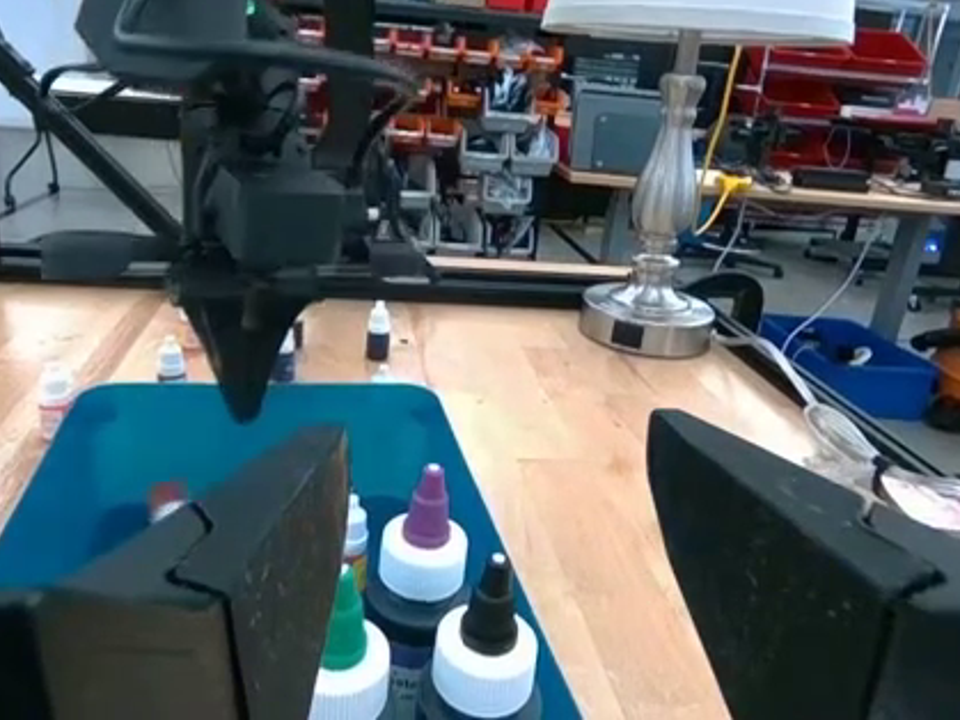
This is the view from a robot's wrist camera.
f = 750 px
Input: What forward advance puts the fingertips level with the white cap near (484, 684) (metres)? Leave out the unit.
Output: 0.048
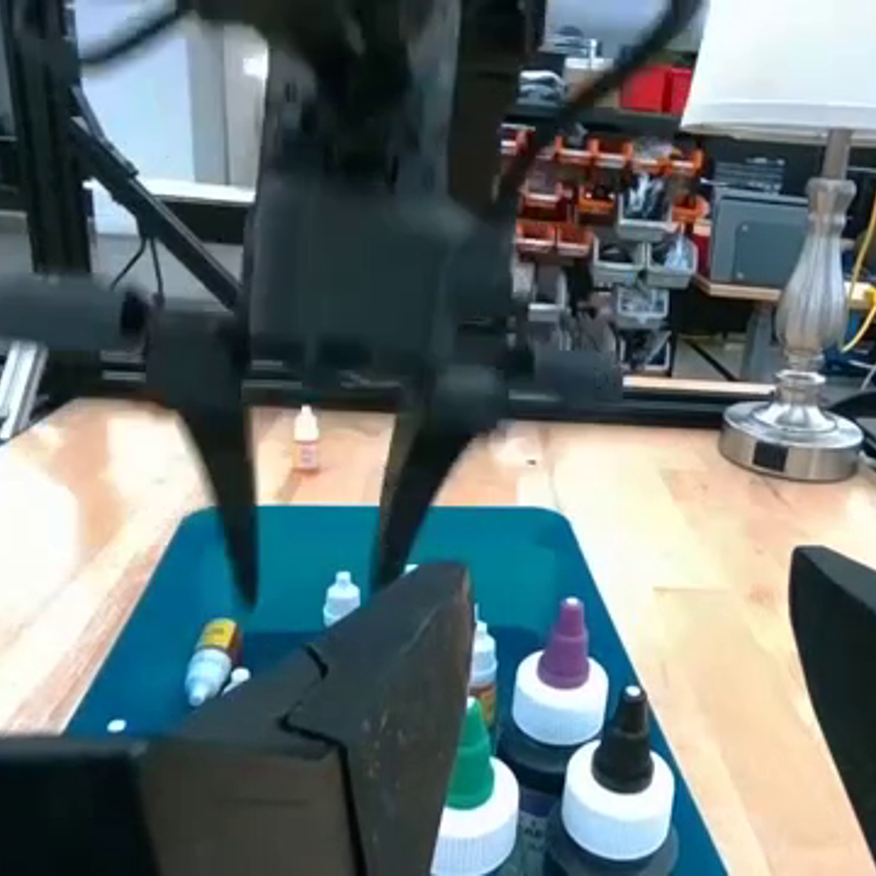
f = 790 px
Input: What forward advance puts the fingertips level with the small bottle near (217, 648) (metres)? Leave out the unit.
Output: 0.205
